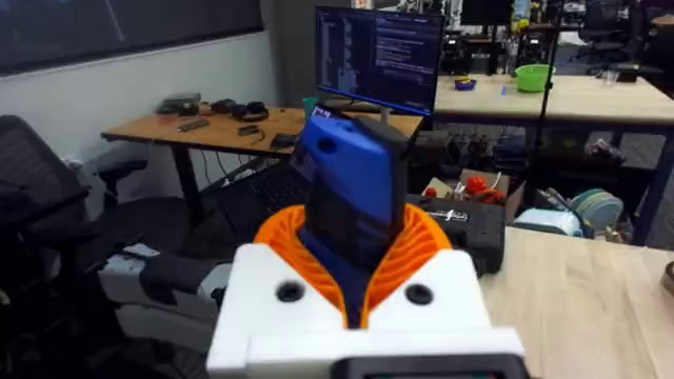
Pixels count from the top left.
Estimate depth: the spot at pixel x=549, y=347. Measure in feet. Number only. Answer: 1.9
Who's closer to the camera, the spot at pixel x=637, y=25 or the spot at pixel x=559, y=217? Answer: spot at pixel x=559, y=217
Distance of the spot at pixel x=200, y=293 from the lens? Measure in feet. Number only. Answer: 1.4
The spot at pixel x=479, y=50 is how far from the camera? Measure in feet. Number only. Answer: 14.1
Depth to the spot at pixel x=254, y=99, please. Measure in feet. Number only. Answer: 10.7
